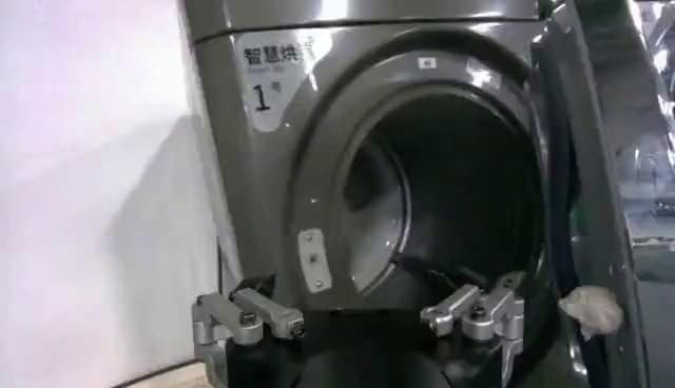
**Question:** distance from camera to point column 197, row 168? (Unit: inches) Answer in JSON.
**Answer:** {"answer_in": 46.5}

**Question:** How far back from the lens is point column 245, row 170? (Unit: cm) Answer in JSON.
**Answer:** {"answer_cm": 44.4}

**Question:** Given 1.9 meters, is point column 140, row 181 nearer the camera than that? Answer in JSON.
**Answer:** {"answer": true}

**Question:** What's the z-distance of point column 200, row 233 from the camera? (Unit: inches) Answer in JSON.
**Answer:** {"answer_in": 46.6}

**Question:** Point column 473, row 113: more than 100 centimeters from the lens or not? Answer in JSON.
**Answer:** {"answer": false}

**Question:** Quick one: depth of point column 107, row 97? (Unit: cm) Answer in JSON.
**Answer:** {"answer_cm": 107.6}

